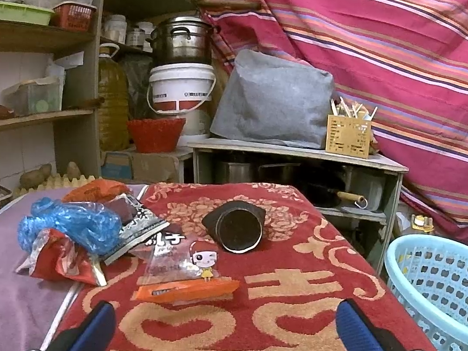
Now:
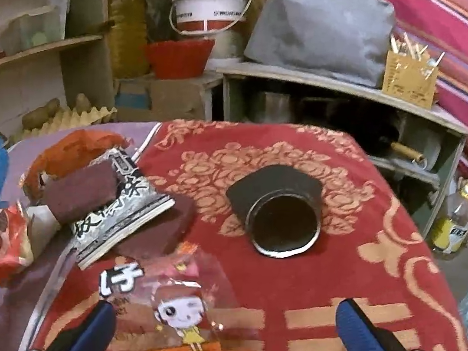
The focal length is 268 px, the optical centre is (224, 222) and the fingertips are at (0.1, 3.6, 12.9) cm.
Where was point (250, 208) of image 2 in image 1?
[217, 220]
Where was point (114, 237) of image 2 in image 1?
[131, 243]
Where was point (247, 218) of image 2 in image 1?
[216, 226]
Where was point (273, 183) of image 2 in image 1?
[230, 207]
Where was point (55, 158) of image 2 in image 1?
[78, 198]
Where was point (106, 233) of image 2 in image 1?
[126, 240]
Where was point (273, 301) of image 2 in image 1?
[236, 272]
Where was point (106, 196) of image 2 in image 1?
[125, 218]
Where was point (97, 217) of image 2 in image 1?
[118, 231]
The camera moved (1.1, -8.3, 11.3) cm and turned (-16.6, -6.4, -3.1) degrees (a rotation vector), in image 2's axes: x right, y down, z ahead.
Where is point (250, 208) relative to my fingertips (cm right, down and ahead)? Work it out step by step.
In image 1: (217, 220)
Lens distortion: small
With the camera's turn undone = (217, 220) rotated by (16.6, 6.4, 3.1) degrees = (250, 140)
Disparity in y = 140 - 208 = -68 px
Pixels from centre = 140 - 222 = -82 px
Depth = (focal length × move down - pixels from centre × move ahead) / disparity = (268 × (-8.3) - (-82) × 11.3) / (-68) = (-2224.4 - (-926.6)) / (-68) = -1297.8 / (-68) = 19.1 cm
Right of the camera = (x - centre x) × depth / focal length = (250 - 224) × 19.1 / 268 = 1.9 cm
Down from the camera = (y - centre y) × depth / focal length = (208 - 222) × 19.1 / 268 = -1.0 cm
From the fingertips = (right, down, depth) - fingertips = (1.9, -1.0, 19.1) - (0.1, 3.6, 12.9) = (1.8, -4.6, 6.2) cm
Between the fingers? no
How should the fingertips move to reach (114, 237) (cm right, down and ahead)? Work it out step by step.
In image 1: (131, 243)
Lens distortion: small
With the camera's turn undone = (131, 243) rotated by (16.6, 6.4, 3.1) degrees = (163, 161)
Disparity in y = 161 - 237 = -76 px
Pixels from centre = 161 - 222 = -61 px
Depth = (focal length × move down - pixels from centre × move ahead) / disparity = (268 × (-8.3) - (-61) × 11.3) / (-76) = (-2224.4 - (-689.3)) / (-76) = -1535.1 / (-76) = 20.2 cm
Right of the camera ≈ -8.8 cm
Down from the camera ≈ 1.2 cm
From the fingertips = (right, down, depth) - fingertips = (-8.8, 1.2, 20.2) - (0.1, 3.6, 12.9) = (-8.9, -2.4, 7.3) cm
Between the fingers? no
